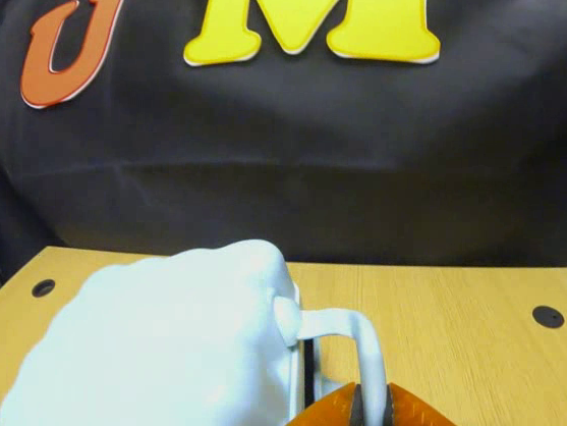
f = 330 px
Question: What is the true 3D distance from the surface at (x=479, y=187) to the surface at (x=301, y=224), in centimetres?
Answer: My estimate is 27.3cm.

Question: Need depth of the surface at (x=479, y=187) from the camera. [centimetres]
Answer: Its depth is about 39.9cm.

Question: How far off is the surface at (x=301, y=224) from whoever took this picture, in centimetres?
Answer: Estimated at 48.7cm.

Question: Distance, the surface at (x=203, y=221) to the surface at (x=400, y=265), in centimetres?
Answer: Straight line: 33.1cm.

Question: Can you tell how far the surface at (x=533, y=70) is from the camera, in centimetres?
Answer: Close to 30.4cm.

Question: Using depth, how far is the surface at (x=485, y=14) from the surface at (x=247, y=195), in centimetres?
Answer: Around 44.6cm.

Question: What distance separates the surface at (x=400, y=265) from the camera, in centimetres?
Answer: Looks like 48.8cm.

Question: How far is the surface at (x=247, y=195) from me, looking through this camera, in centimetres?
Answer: I'd estimate 47.9cm.

